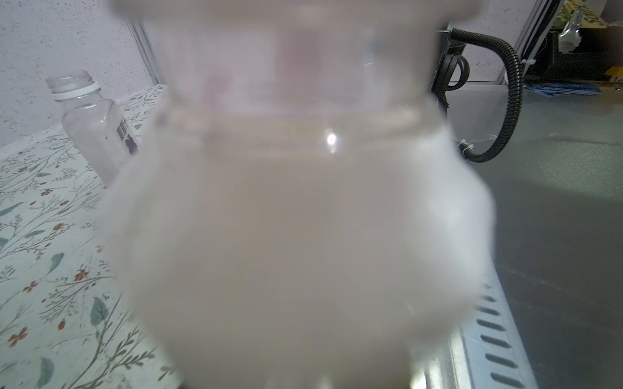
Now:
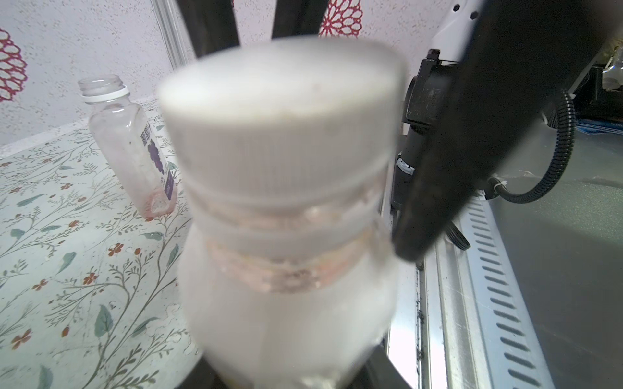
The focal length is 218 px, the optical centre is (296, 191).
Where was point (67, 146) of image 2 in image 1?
[43, 153]
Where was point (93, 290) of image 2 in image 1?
[85, 285]
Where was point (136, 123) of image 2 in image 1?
[110, 118]
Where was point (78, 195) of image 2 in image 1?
[59, 200]
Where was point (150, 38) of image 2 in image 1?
[118, 36]
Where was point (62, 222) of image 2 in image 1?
[46, 227]
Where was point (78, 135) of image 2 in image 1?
[53, 141]
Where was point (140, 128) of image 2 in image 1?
[115, 123]
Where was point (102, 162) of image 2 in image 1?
[81, 165]
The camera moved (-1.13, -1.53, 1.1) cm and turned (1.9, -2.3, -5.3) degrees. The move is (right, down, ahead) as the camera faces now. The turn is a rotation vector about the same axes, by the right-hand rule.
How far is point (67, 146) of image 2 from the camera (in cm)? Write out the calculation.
Same point in image 1: (43, 153)
Lens distortion: small
Without the rotation = (43, 153) rotated by (-1.9, 2.3, 5.3) degrees = (68, 140)
Shift in y = 140 - 146 = -6 px, too small to triangulate
Depth by eye ≈ 45.4 cm
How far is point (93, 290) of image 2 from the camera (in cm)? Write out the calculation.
Same point in image 1: (85, 285)
Lens distortion: small
Without the rotation = (85, 285) rotated by (-1.9, 2.3, 5.3) degrees = (91, 271)
Shift in y = 271 - 290 = -19 px
Pixels from centre = 271 - 191 = 80 px
Depth = (focal length × move down - pixels from centre × move ahead) / shift = (218 × (-1.53) - 80 × 1.1) / (-19) = (-333.54 - 88) / (-19) = -421.54 / (-19) = 22.2 cm
